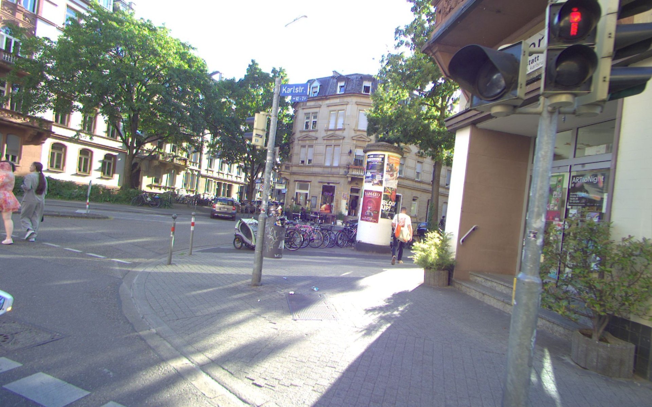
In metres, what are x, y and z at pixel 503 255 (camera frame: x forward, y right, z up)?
(6.82, 3.57, -0.84)

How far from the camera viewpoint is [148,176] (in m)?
38.8

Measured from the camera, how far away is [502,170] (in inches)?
266

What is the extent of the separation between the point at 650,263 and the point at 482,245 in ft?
11.2

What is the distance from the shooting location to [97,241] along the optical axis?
344 inches

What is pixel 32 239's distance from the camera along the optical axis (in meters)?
7.46

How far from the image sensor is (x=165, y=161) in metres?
39.5

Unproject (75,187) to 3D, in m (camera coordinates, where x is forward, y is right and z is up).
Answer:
(26.71, -20.07, 1.96)

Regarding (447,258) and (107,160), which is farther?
(107,160)

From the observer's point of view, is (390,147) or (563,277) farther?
(390,147)

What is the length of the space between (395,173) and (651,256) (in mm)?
10205

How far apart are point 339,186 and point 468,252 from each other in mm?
26614

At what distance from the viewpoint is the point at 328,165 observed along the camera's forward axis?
112ft

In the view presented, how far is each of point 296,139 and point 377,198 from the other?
2521 centimetres

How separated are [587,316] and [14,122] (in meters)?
35.1

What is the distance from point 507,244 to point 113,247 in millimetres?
9182

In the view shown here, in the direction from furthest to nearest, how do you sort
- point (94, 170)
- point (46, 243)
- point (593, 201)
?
point (94, 170) > point (46, 243) > point (593, 201)

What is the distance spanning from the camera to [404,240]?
32.5 ft

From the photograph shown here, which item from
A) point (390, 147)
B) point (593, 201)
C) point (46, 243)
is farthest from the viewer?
point (390, 147)

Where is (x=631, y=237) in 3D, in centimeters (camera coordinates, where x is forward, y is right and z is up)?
(362, 328, -26)

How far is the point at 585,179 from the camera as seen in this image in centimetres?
559

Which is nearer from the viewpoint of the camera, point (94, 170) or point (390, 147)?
point (390, 147)

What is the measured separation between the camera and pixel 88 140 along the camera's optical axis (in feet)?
104
